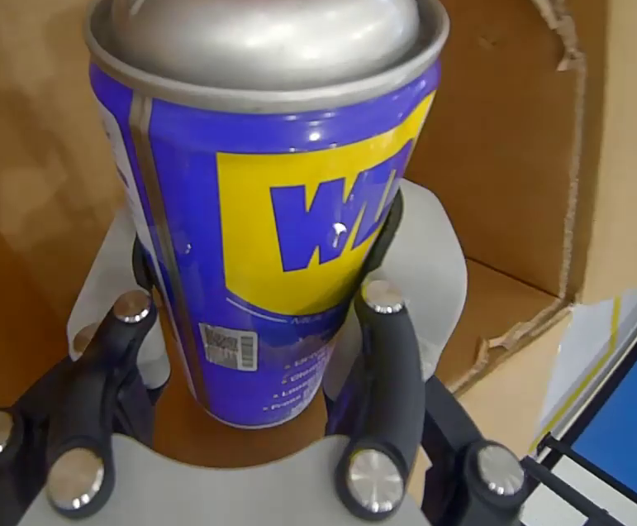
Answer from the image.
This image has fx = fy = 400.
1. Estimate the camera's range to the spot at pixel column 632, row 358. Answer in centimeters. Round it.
302
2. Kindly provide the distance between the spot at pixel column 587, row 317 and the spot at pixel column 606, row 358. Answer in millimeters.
795
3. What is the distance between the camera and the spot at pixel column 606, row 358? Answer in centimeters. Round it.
302
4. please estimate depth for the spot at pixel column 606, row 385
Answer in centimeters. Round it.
300
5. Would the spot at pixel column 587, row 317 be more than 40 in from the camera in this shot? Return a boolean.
true
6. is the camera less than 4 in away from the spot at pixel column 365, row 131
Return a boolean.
true
